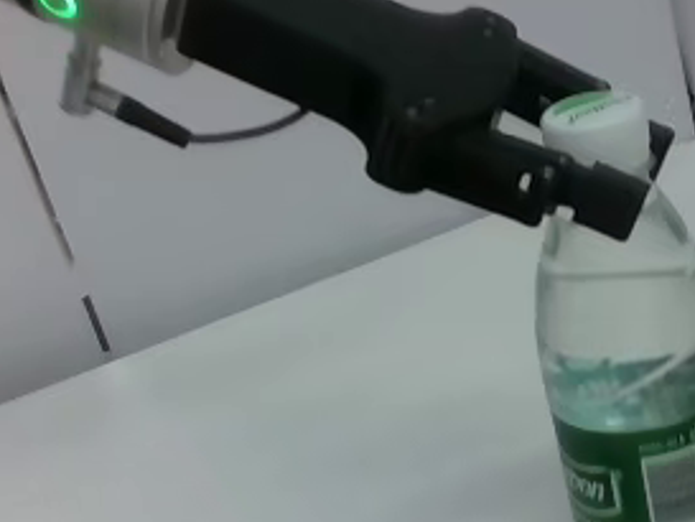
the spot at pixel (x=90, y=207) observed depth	35.9 in
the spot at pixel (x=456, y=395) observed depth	29.0 in
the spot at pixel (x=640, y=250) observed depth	18.3 in
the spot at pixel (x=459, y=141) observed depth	17.3 in
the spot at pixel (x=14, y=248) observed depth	35.5 in
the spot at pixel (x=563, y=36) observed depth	37.8 in
